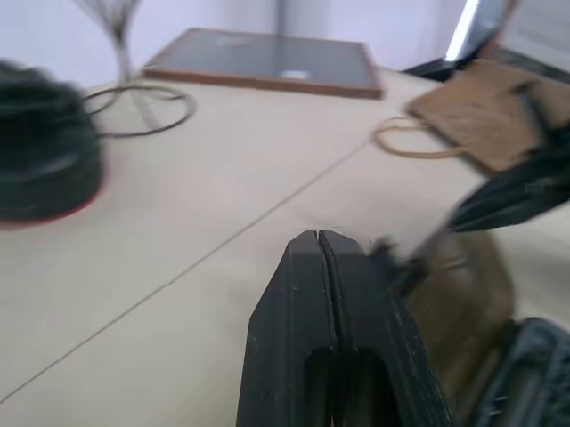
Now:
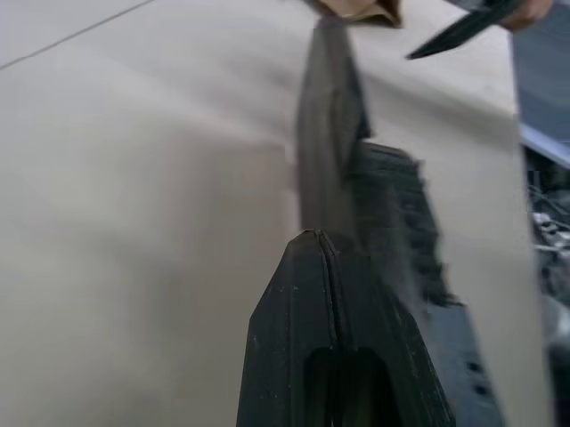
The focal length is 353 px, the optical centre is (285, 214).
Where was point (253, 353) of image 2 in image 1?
on the gripper
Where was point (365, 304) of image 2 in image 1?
on the gripper
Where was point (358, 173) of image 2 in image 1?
moved
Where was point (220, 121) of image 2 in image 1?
hidden
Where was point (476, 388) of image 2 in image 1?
on the gripper
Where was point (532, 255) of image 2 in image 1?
out of view
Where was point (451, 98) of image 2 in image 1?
out of view
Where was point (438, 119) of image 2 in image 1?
out of view
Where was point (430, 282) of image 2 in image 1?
on the gripper
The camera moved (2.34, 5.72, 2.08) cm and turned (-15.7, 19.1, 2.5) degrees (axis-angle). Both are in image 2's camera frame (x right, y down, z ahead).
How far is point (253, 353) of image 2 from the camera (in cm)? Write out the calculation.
In image 1: it moves with the camera, so can't triangulate
Estimated depth ≈ 6.0 cm
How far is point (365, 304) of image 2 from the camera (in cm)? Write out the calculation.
In image 1: it moves with the camera, so can't triangulate
Estimated depth ≈ 6.4 cm
